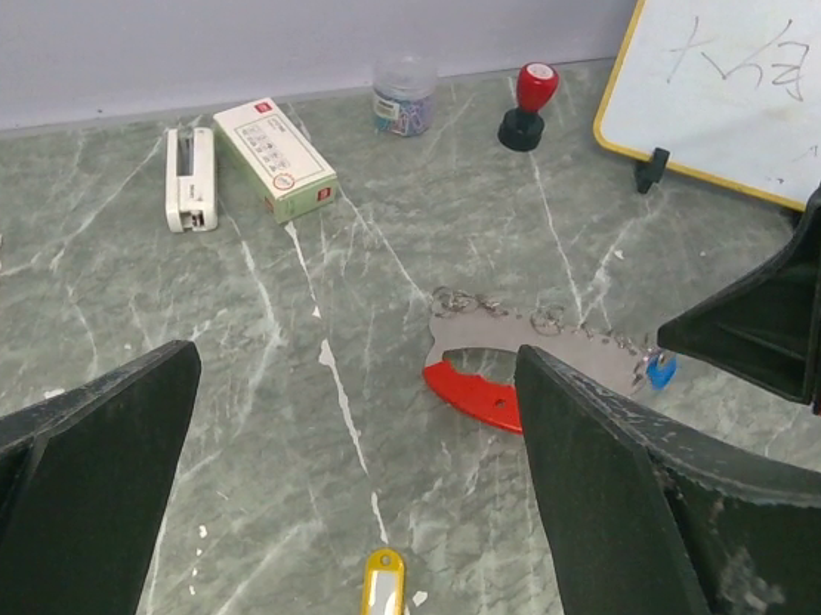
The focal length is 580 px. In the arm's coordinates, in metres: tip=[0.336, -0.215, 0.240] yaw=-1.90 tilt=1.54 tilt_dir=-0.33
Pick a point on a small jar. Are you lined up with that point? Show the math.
Small jar: at (404, 77)
Where the gripper would land if it went straight down: (343, 570)
Error right in the image ≈ 0.031 m
Error up in the image ≈ 0.395 m
Image right, in the arm's axes = (cos(yaw), sin(yaw)) = (cos(-1.90), sin(-1.90)) = (-0.323, -0.946)
Image up, in the arm's axes = (-sin(yaw), cos(yaw)) = (0.946, -0.323)
Move = error right · image right + error up · image up = 0.031 · (-0.323, -0.946) + 0.395 · (0.946, -0.323) = (0.364, -0.157) m
New position = tip + move = (0.336, -0.215) + (0.364, -0.157) = (0.700, -0.372) m
Length of the move = √(0.364² + (-0.157)²) = 0.396 m
Lined up (within 0.02 m)? 0.396 ≥ 0.02, so no
